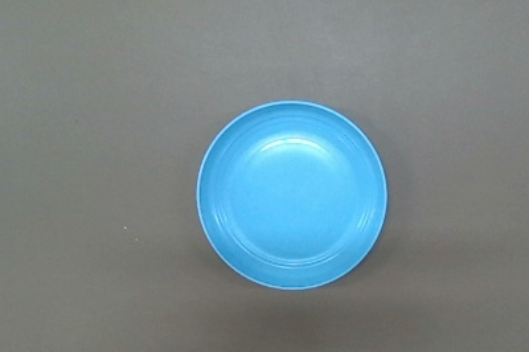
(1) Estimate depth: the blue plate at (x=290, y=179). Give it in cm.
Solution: Approximately 54.7 cm.
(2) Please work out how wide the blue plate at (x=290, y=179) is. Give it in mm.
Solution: Approximately 196 mm.
